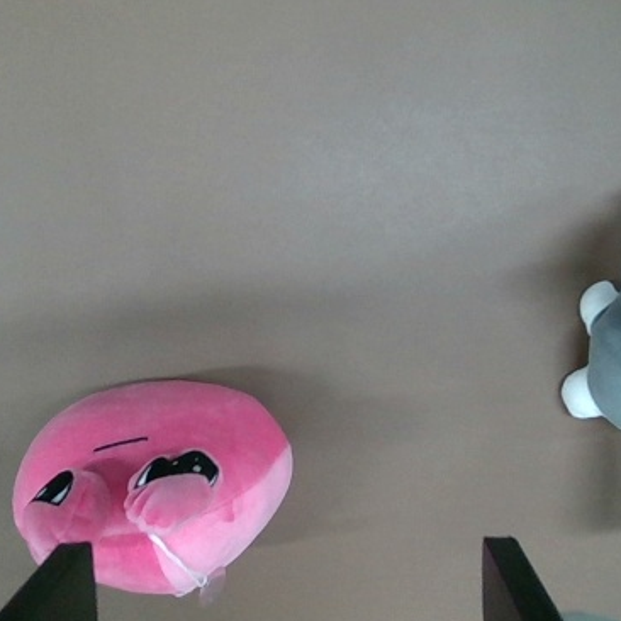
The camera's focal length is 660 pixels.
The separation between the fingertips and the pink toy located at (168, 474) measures 21.0 centimetres.
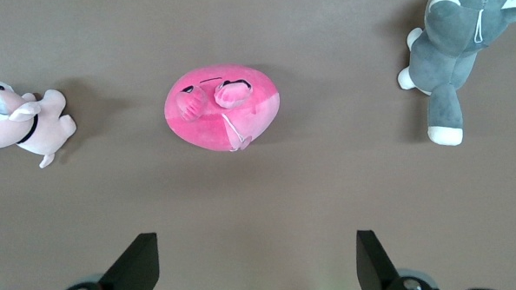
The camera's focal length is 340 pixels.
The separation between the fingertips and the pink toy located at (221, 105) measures 31.3 centimetres.
